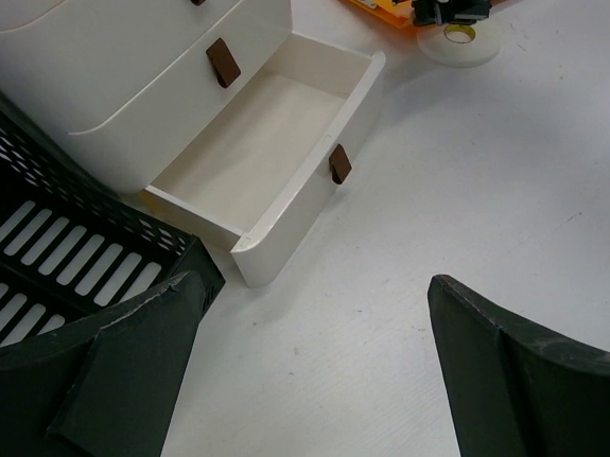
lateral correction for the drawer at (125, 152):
Left: 15 cm
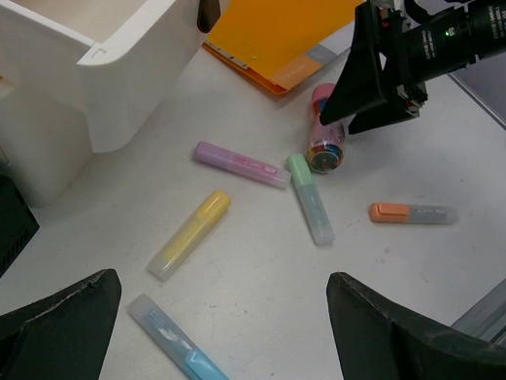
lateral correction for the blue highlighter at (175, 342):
Left: 5 cm
